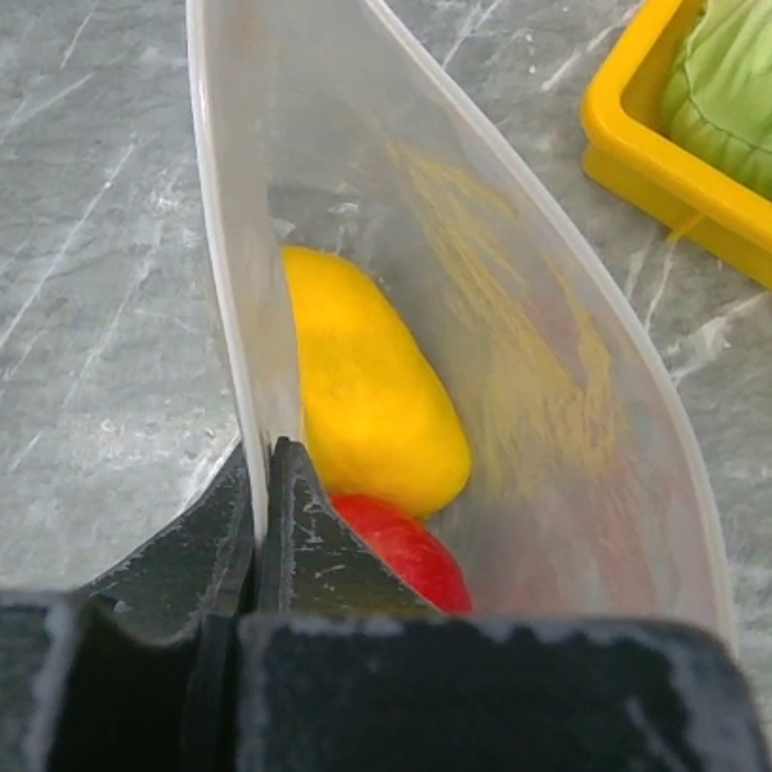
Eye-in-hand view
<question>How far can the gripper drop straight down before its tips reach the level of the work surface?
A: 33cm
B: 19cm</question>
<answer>B: 19cm</answer>
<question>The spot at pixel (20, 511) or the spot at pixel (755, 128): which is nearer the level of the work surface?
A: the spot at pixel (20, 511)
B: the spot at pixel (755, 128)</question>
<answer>A: the spot at pixel (20, 511)</answer>
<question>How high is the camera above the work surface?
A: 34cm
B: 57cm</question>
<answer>A: 34cm</answer>
